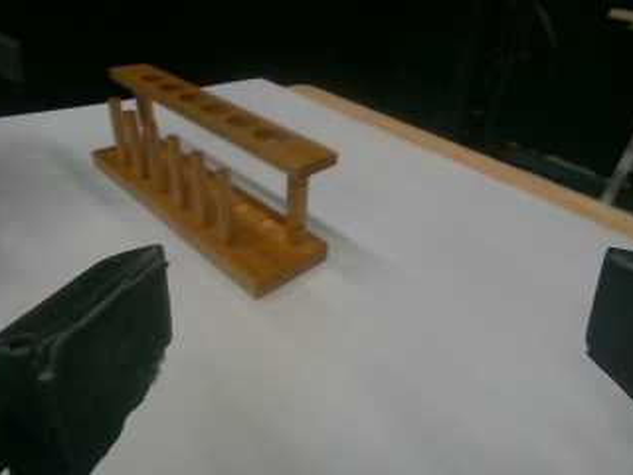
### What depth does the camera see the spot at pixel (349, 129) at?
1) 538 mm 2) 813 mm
1

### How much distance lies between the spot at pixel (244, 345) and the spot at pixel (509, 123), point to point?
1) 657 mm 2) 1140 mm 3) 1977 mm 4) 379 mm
3

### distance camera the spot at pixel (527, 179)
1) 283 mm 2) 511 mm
2

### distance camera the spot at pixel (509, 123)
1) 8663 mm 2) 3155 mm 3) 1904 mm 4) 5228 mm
3

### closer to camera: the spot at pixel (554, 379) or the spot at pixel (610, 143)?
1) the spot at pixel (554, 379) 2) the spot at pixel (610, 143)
1

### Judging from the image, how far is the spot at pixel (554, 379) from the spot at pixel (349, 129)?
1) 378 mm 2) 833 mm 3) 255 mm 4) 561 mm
1

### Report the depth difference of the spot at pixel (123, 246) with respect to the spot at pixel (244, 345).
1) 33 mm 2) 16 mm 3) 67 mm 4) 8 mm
3

